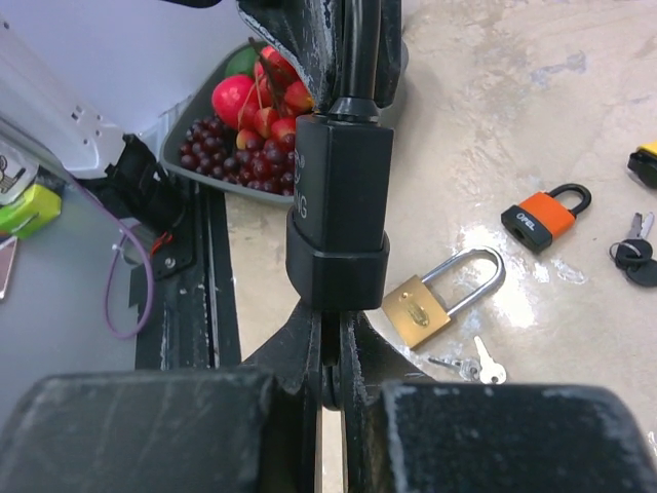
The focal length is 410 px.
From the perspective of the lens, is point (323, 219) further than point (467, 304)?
No

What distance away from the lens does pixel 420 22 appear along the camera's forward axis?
57.3cm

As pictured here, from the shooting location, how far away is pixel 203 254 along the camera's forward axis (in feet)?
1.778

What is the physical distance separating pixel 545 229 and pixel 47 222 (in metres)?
0.852

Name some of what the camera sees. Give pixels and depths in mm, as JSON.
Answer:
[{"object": "brass padlock", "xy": [440, 297], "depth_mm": 374}, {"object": "black padlock", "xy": [338, 205], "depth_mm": 99}, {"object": "orange padlock", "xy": [541, 216], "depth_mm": 343}, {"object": "black-headed key", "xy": [332, 362], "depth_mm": 121}]

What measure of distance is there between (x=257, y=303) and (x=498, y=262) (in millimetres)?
264

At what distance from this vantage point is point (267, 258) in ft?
1.613

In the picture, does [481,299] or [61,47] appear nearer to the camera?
[481,299]

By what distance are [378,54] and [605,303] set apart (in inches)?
11.94

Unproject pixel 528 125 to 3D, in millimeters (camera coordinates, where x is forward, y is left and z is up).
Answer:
(417, -199, 132)

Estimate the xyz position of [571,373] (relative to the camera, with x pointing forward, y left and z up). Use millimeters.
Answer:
(302, -177, -91)

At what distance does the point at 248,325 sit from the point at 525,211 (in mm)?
309

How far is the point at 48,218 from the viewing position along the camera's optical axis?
76.6 cm

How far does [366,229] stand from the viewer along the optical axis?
0.102 metres

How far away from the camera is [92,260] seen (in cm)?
64.8

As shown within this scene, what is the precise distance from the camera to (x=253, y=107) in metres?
0.542

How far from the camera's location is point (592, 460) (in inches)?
1.18

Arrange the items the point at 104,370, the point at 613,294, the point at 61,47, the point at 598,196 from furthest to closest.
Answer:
1. the point at 61,47
2. the point at 104,370
3. the point at 598,196
4. the point at 613,294
